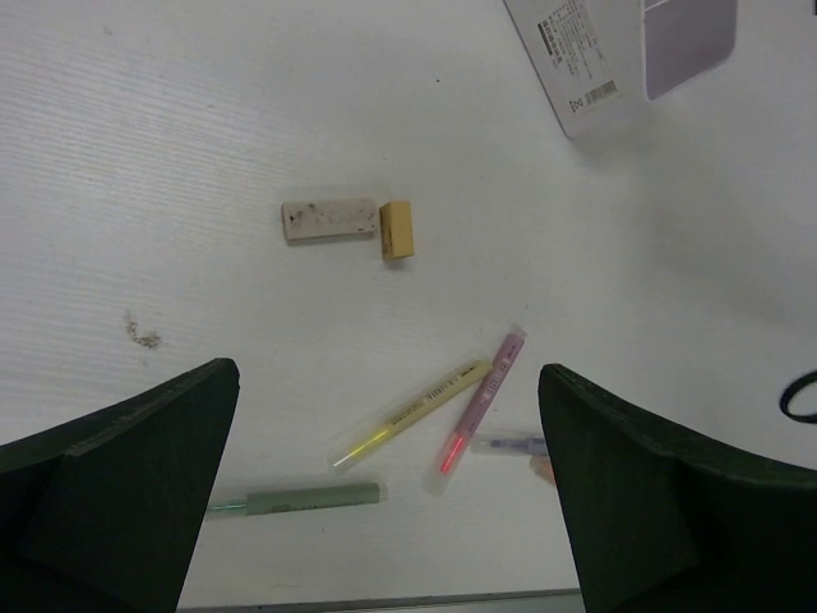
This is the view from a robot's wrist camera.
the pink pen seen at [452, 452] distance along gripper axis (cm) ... 5.1
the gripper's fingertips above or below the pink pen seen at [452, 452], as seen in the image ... above
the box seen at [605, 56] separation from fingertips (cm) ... 27.2
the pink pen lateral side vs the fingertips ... right
